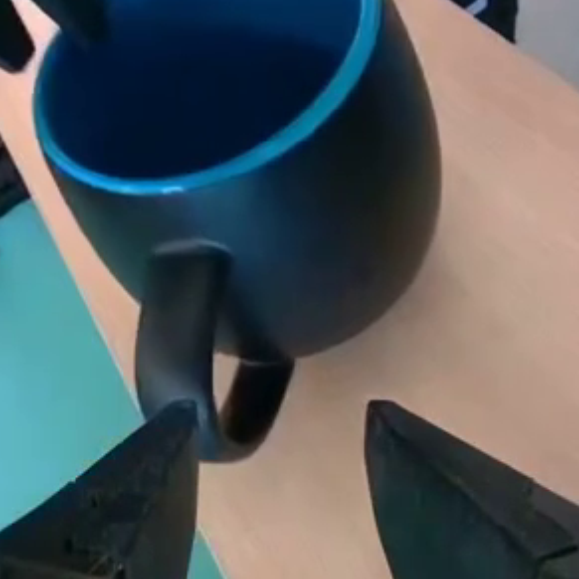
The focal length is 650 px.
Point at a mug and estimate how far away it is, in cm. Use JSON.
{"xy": [233, 122], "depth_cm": 20.2}
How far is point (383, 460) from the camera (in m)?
0.095
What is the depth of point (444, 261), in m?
0.218
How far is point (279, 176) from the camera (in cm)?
13.3
